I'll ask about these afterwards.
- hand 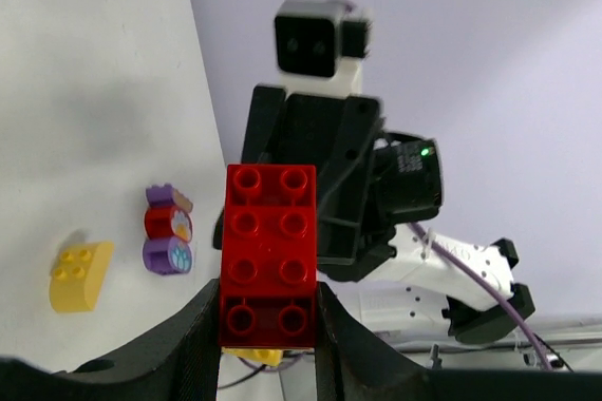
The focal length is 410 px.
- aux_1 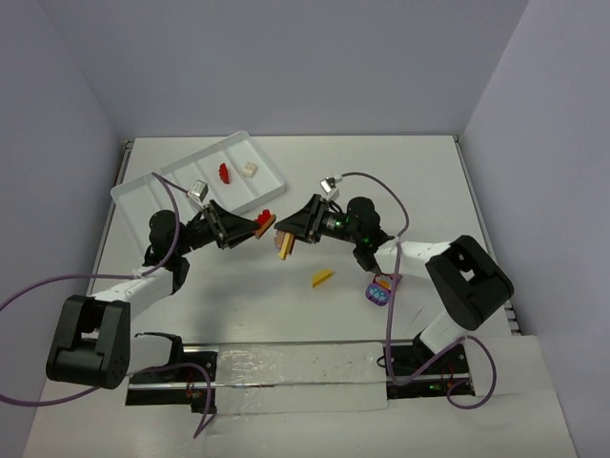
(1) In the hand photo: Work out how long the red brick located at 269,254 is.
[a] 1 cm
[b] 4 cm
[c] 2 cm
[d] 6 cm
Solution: [d]
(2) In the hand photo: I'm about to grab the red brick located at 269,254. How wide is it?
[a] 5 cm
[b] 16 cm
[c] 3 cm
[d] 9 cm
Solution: [c]
